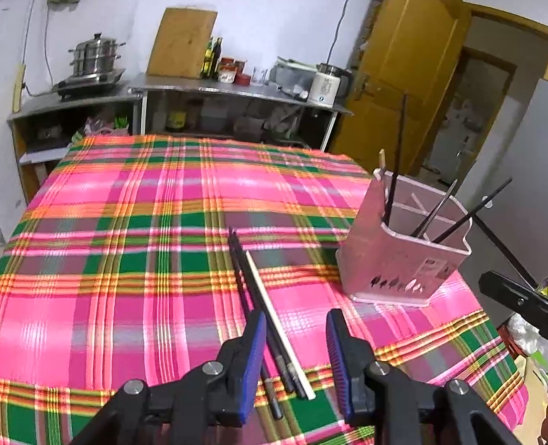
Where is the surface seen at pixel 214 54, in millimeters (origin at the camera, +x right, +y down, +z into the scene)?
(-357, -981, 1311)

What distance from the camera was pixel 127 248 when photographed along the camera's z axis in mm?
298

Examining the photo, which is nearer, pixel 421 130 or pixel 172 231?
pixel 172 231

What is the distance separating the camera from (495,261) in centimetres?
84.6

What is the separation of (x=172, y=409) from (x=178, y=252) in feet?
0.895

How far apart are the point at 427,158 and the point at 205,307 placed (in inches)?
148.00

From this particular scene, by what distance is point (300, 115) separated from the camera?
167.3cm

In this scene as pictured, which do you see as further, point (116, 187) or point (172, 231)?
point (116, 187)

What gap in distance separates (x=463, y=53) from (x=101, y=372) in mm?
3883

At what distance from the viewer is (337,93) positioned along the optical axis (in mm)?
1334

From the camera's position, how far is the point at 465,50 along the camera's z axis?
2089 millimetres

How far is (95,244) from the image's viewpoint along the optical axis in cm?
28.8

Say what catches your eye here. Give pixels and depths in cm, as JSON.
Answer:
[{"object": "pink plaid tablecloth", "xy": [125, 254], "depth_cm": 29.0}, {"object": "steel counter", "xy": [211, 89], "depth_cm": 111.6}, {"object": "pink divided holder", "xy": [398, 263], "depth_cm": 28.3}, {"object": "yellow door", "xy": [411, 63], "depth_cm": 135.7}]

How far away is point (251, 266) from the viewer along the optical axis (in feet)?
1.060

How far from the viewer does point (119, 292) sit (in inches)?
9.74

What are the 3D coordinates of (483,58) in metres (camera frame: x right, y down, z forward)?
(2.361, -2.036, 1.955)

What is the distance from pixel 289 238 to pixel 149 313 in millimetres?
217
